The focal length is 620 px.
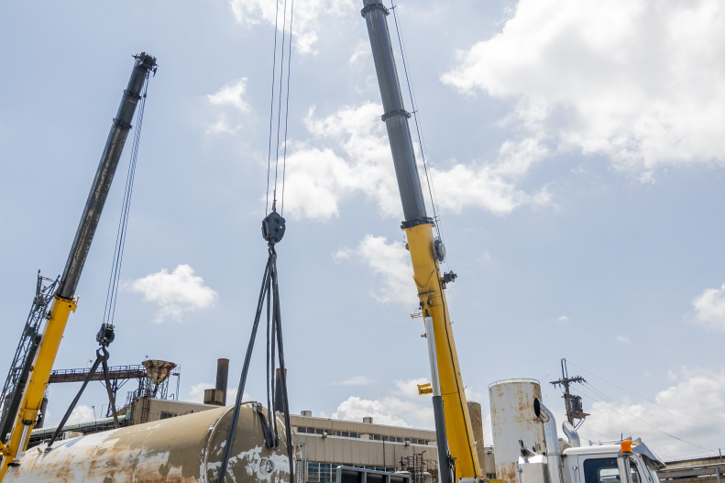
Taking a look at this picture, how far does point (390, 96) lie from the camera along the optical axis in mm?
17526

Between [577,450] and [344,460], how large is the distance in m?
38.6

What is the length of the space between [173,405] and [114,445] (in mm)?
34682

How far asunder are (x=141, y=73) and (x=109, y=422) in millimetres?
31882

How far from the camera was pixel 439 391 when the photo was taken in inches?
564

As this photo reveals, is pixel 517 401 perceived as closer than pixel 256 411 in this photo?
No

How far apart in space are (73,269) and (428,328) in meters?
11.4

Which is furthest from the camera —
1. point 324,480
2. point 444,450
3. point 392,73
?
point 324,480

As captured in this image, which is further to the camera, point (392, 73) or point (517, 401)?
point (517, 401)

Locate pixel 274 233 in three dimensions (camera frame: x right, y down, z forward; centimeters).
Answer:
(-179, -12, 1282)

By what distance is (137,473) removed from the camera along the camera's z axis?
1142cm

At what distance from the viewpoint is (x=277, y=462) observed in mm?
12075

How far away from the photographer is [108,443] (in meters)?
12.7

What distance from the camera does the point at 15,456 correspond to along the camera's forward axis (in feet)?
56.9

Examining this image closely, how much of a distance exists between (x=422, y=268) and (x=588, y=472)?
26.6ft

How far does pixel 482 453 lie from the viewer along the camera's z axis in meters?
46.2

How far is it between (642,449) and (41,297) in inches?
1232

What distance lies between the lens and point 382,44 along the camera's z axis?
58.6ft

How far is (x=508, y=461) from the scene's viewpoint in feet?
80.6

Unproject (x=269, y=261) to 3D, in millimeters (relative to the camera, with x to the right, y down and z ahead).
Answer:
(-1880, 453, 12624)

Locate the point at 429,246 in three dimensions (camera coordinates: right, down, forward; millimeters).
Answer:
(1729, 196, 16000)

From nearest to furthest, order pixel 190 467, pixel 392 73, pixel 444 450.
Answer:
pixel 190 467
pixel 444 450
pixel 392 73
